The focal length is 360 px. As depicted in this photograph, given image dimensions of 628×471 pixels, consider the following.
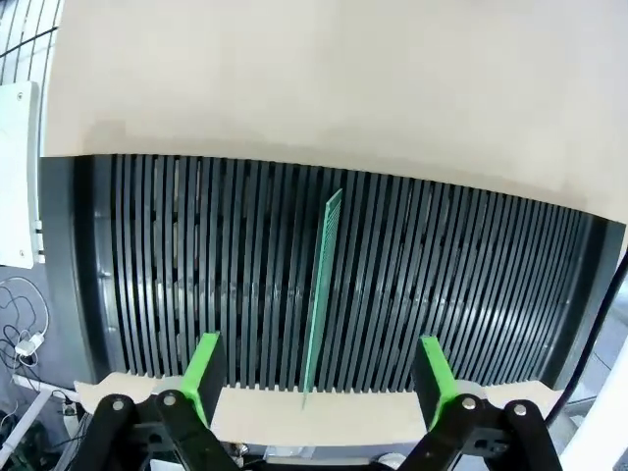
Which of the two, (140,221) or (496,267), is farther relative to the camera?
(496,267)

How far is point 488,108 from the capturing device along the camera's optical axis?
241 millimetres

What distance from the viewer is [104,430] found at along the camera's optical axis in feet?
0.249

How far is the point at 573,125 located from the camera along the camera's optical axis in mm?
249

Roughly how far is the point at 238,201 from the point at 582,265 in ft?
1.009

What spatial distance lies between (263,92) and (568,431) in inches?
28.16

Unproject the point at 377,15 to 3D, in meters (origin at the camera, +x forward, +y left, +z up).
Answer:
(0.215, -0.048, 0.169)

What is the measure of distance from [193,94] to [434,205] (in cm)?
18.8

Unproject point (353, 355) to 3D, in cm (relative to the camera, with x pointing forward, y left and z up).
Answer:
(26.8, -3.3, -8.7)

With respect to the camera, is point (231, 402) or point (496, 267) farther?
point (231, 402)

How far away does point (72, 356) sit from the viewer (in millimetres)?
221

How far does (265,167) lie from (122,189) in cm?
10.2

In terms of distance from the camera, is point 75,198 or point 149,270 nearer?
point 75,198

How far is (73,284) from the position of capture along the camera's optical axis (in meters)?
0.208

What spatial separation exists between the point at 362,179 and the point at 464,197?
79 mm

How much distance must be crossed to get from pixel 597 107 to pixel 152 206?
0.408 metres

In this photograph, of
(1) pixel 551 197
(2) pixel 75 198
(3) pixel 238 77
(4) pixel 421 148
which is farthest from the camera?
(1) pixel 551 197

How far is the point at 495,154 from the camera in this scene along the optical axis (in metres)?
0.252

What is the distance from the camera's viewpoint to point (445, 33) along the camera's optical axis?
0.222 meters

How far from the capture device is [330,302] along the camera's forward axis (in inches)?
10.03

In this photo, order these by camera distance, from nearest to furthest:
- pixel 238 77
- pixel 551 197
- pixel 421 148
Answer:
pixel 238 77, pixel 421 148, pixel 551 197

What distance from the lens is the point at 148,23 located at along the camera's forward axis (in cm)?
20.2

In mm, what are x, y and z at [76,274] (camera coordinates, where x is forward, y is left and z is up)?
(208, 166, -20)
